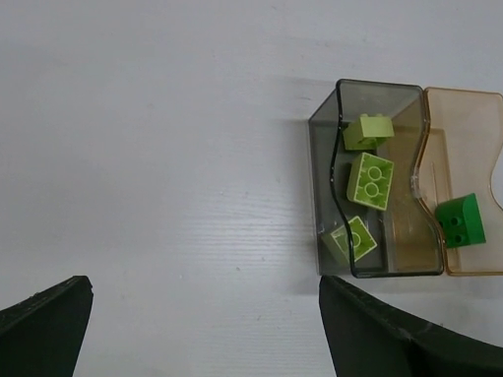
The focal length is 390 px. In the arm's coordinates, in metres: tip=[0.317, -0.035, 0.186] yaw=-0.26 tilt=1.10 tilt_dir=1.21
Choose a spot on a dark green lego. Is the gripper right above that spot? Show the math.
Dark green lego: pixel (458, 216)
Spot straight below the gripper: (171, 302)
Error right in the image ≈ 0.257 m
Error up in the image ≈ 0.077 m
Image right, in the arm's axes = (cos(yaw), sin(yaw)) = (cos(-0.26), sin(-0.26)) = (0.966, -0.257)
Image up, in the arm's axes = (-sin(yaw), cos(yaw)) = (0.257, 0.966)
Move = error right · image right + error up · image up = 0.257 · (0.966, -0.257) + 0.077 · (0.257, 0.966) = (0.268, 0.008) m
Goal = tip + move = (0.317, -0.035) + (0.268, 0.008) = (0.585, -0.027) m
Distance to move = √(0.268² + 0.008²) = 0.268 m
Lined up (within 0.02 m)? 0.268 ≥ 0.02, so no
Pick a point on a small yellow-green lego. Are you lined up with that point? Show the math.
Small yellow-green lego: pixel (366, 132)
Spot straight below the gripper: (171, 302)
Error right in the image ≈ 0.167 m
Error up in the image ≈ 0.147 m
Image right, in the arm's axes = (cos(yaw), sin(yaw)) = (cos(-0.26), sin(-0.26)) = (0.966, -0.257)
Image up, in the arm's axes = (-sin(yaw), cos(yaw)) = (0.257, 0.966)
Move = error right · image right + error up · image up = 0.167 · (0.966, -0.257) + 0.147 · (0.257, 0.966) = (0.199, 0.099) m
Goal = tip + move = (0.317, -0.035) + (0.199, 0.099) = (0.516, 0.064) m
Distance to move = √(0.199² + 0.099²) = 0.222 m
Lined up (within 0.02 m)? 0.222 ≥ 0.02, so no
